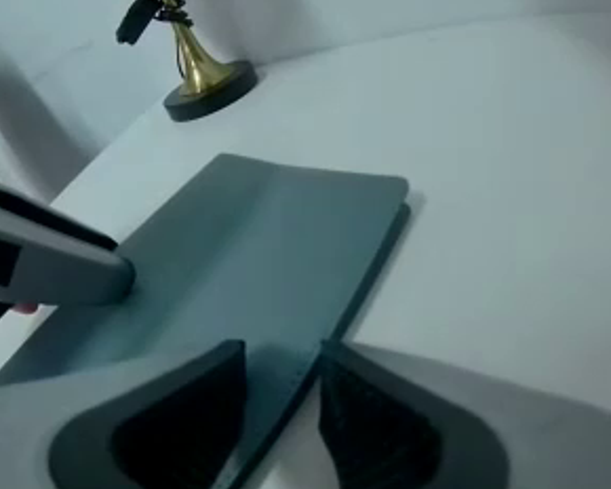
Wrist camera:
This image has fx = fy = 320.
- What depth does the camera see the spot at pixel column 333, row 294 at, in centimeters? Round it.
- It's about 13 cm away.
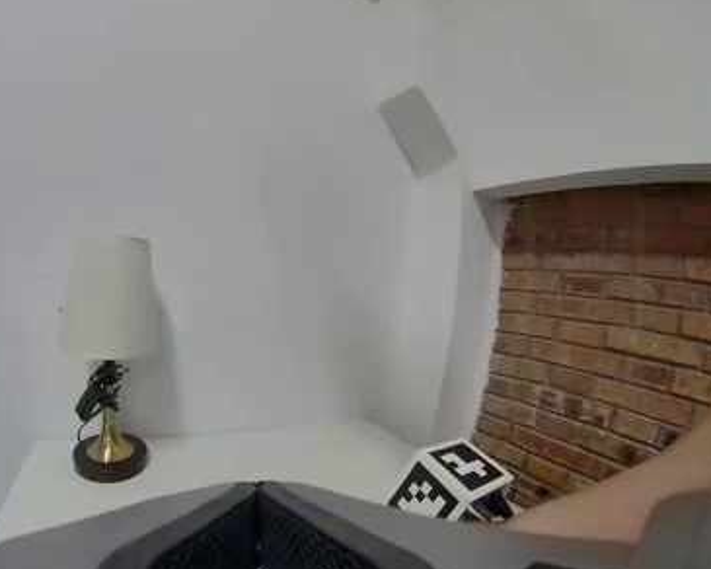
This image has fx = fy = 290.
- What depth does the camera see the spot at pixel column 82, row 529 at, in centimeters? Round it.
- It's about 3 cm away.
